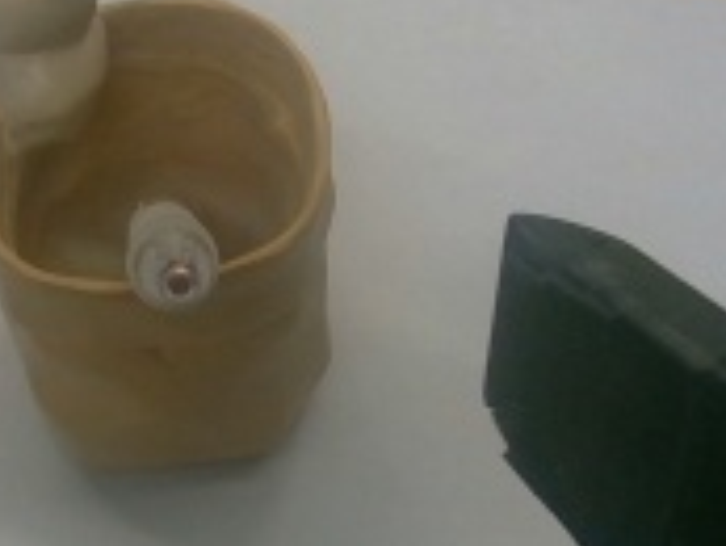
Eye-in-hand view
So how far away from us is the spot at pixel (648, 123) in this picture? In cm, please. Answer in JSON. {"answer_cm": 29}
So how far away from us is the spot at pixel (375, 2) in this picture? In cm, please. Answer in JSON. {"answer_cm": 31}
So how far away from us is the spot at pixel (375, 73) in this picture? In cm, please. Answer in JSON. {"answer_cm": 29}
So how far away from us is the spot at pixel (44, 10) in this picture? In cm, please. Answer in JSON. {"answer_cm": 16}
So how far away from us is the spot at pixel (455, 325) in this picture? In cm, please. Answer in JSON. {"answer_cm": 24}
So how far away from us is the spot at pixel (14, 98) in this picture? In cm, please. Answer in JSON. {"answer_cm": 16}
